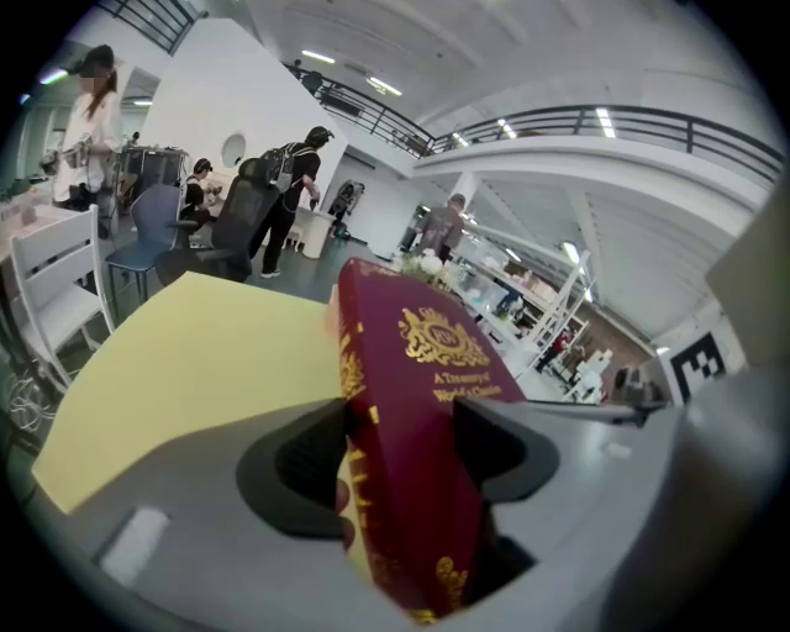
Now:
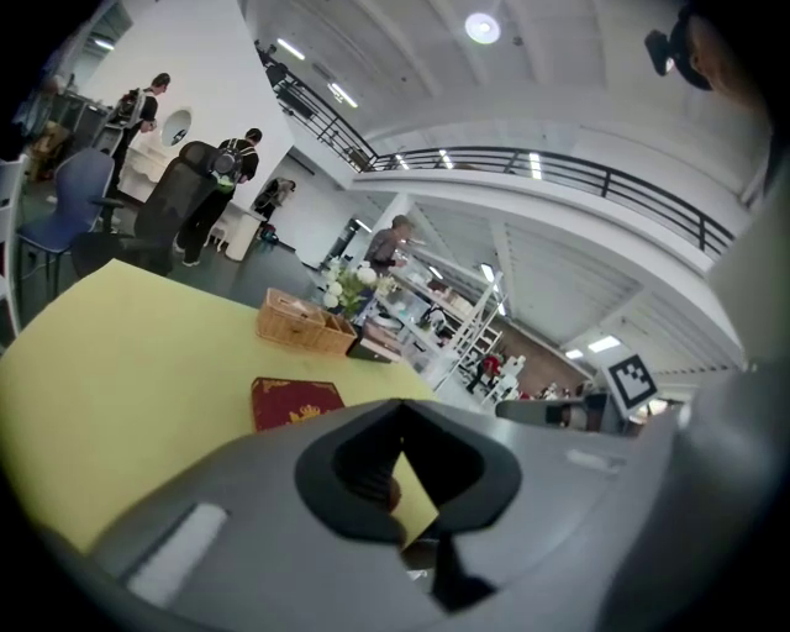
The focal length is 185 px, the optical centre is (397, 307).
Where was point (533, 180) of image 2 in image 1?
[606, 139]
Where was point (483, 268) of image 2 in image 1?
[565, 247]
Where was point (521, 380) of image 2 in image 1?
[605, 379]
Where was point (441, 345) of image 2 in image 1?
[519, 336]
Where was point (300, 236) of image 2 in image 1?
[372, 230]
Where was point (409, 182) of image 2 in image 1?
[471, 159]
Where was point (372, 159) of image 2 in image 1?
[429, 143]
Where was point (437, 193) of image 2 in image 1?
[503, 166]
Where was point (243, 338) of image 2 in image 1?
[311, 333]
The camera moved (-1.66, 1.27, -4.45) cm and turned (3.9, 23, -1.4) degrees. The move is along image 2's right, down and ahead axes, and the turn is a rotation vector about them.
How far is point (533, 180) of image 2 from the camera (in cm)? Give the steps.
In image 1: (606, 139)
Lens distortion: too large to triangulate
Depth by eye ~ 147.7 cm
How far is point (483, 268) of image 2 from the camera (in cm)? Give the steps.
In image 1: (565, 247)
Lens distortion: too large to triangulate
Depth by eye ~ 343.4 cm
